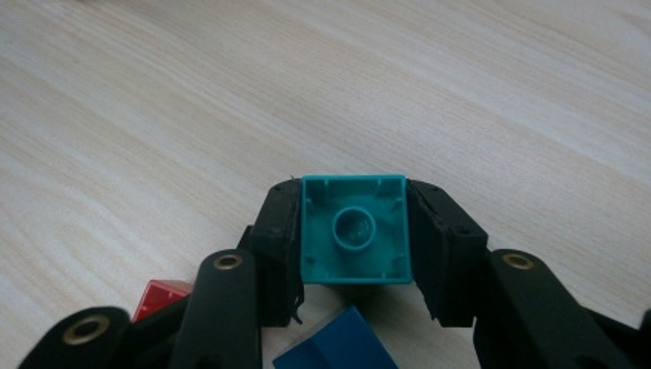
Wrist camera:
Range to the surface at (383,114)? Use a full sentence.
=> The surface at (383,114) lies at roughly 13 cm from the camera.
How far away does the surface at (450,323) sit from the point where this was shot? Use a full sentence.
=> The surface at (450,323) has a depth from the camera of 8 cm.
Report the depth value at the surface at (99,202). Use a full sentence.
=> Looking through the camera, the surface at (99,202) is about 13 cm away.
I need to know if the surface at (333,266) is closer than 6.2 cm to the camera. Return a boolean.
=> False
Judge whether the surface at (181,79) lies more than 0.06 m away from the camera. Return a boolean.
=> True
